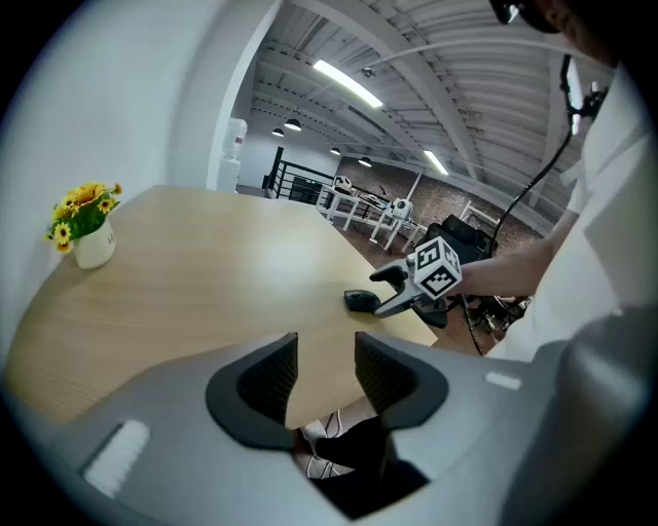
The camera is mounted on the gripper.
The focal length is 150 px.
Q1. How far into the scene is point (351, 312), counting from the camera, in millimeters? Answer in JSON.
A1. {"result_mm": 365}

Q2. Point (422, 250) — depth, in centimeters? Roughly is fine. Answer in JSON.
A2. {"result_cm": 28}

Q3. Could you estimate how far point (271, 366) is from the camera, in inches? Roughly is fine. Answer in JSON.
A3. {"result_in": 3}

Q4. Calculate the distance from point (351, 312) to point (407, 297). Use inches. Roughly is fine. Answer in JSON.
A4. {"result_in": 6}

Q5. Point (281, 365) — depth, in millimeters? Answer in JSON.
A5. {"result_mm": 88}

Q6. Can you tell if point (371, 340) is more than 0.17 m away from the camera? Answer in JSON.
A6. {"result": false}

